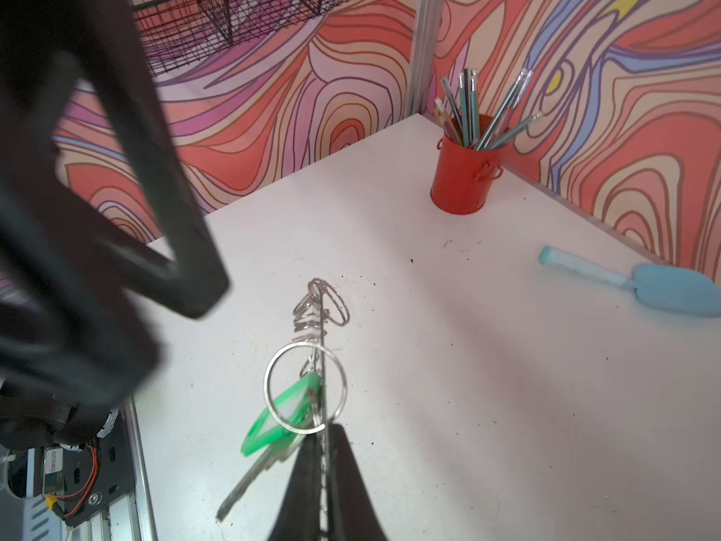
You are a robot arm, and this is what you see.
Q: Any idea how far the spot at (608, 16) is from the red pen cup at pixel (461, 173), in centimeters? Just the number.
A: 24.8
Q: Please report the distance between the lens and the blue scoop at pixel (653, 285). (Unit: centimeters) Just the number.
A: 45.6
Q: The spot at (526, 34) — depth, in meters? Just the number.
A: 0.529
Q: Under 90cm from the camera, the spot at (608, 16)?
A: Yes.
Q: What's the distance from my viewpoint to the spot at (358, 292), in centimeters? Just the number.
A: 45.5
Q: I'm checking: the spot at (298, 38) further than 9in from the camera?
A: Yes.
